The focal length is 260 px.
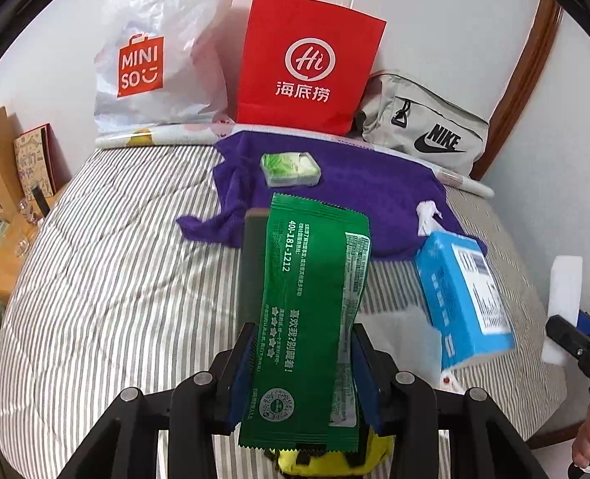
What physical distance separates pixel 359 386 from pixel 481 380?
0.26 m

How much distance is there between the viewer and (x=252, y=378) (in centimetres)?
9.3

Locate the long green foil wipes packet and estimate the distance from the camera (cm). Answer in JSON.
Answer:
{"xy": [311, 309], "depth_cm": 10.8}

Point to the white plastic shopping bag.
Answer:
(154, 61)

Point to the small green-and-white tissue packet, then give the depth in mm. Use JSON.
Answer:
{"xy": [291, 169], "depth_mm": 337}

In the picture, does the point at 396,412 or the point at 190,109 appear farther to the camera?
the point at 190,109

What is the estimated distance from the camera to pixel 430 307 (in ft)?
0.85

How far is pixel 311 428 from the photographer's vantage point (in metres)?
0.08

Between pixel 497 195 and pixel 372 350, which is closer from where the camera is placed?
pixel 372 350

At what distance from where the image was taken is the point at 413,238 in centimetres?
28.4

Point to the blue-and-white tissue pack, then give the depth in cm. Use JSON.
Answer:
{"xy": [464, 297], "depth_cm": 21.1}

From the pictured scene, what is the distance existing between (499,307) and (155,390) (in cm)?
35.5

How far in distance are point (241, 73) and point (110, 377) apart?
18.35 inches

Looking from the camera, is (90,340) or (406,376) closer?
(406,376)

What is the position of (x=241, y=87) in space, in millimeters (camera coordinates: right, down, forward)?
(-96, -274, 391)

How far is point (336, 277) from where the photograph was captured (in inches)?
4.58

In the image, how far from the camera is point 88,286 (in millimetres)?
198

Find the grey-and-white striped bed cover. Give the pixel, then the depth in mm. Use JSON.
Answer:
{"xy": [100, 293], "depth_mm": 199}

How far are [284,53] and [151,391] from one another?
486mm

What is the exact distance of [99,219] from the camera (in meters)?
0.26

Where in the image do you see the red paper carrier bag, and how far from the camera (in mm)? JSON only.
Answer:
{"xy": [307, 61], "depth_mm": 359}

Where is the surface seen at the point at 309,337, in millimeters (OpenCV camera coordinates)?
(6, 42, 103)

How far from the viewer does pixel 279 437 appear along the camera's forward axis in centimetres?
8.0
